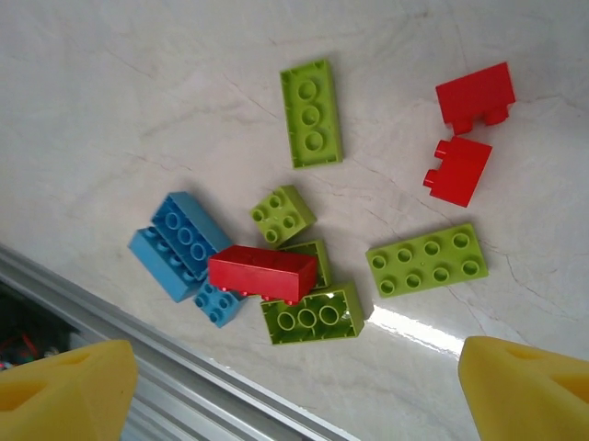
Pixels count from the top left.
Counting pixel columns from the left edge, does the red lego seen at 481,94 come after the middle column?
Answer: Yes
Suppose the image is a map with north at the bottom. Is the red lego seen at 481,94 north of the lime green brick seen at 444,257?
Answer: No
